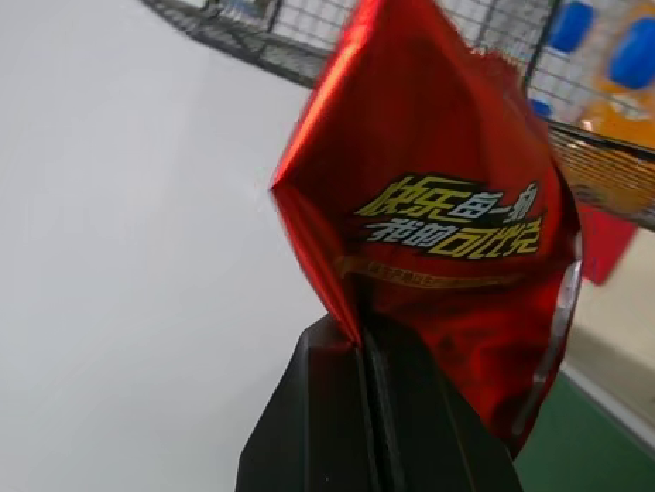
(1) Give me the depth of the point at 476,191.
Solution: 8.6 centimetres
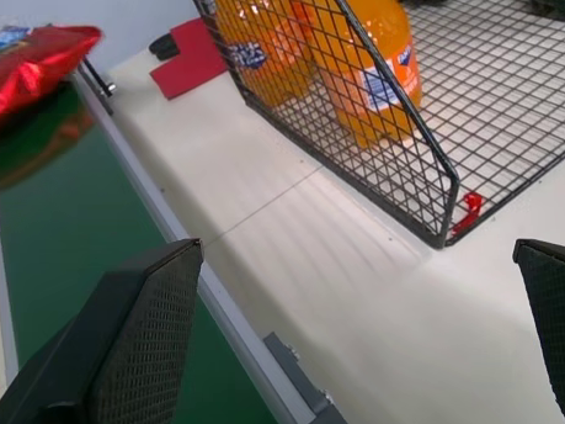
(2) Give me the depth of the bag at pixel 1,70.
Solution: 41.1 centimetres
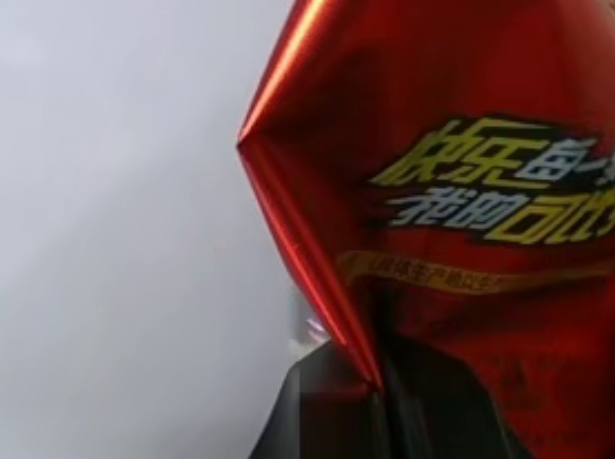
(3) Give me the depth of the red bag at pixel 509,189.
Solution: 9.3 centimetres
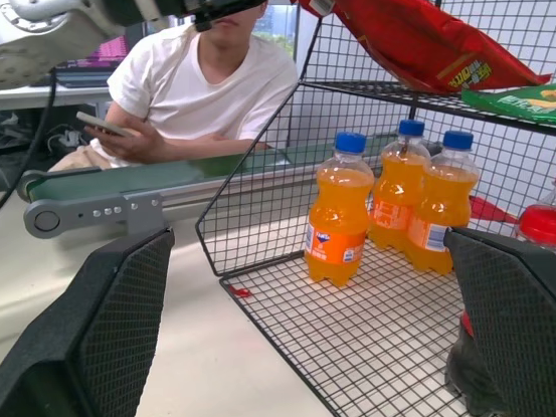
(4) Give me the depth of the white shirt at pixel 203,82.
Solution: 100.8 centimetres
